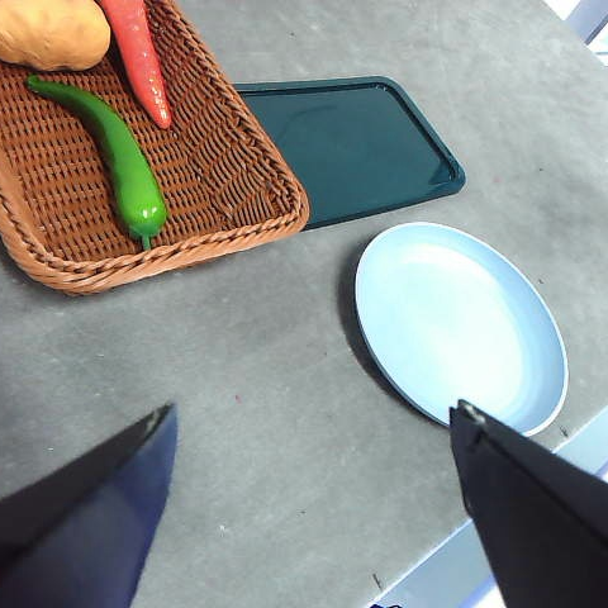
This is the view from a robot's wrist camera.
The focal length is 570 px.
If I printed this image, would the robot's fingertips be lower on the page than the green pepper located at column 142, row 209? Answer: Yes.
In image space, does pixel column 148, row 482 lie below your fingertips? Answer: Yes.
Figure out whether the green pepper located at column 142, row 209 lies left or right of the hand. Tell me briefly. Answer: That's left.
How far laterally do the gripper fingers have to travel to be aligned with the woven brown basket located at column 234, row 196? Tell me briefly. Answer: From here, 6cm to the left.
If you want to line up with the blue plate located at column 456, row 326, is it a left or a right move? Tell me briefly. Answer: Confirmed: right.
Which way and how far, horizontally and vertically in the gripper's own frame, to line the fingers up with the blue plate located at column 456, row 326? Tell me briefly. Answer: The gripper should go 12cm to the right and 12cm down.
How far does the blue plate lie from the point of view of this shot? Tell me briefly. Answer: Maybe 49cm.
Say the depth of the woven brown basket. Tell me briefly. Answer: The depth is 43cm.
